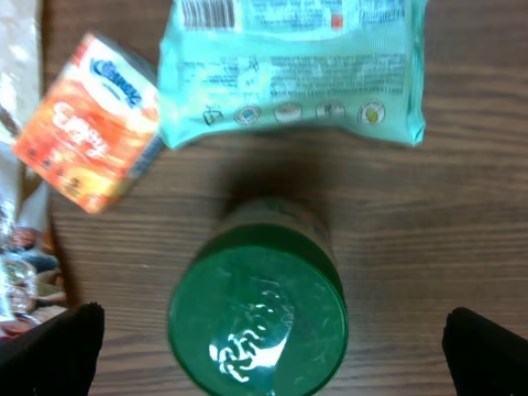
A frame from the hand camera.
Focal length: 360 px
What move in the gripper's own frame would carry the fingertips to the teal packet at 274,64 (centimetres)? To get to the teal packet at 274,64: 0.1 centimetres left, 5.9 centimetres up and 10.1 centimetres forward.
whats the distance gripper tips -> the small orange packet at 88,144
Use centimetres. The fingertips are 13.7 centimetres from the small orange packet at 88,144.
